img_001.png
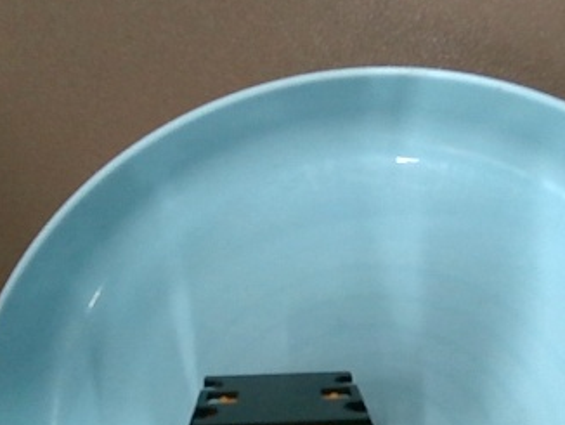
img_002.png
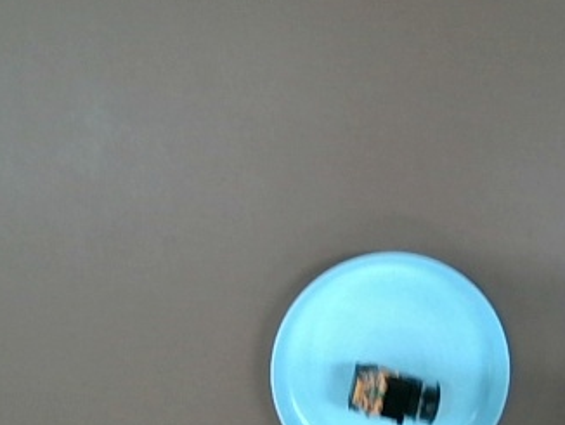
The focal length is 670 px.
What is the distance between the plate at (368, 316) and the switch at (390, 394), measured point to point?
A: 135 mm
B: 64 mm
B
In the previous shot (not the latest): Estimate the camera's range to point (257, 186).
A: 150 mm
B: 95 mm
A
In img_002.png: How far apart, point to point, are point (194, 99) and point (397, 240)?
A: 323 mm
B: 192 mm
B
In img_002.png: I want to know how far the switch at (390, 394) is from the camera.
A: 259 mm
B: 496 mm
B
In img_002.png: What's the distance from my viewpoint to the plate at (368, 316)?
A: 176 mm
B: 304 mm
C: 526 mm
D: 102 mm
C
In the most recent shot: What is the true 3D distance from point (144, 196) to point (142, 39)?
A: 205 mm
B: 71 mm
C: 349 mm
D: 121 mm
D
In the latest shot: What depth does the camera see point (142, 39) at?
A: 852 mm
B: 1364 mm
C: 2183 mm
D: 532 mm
D
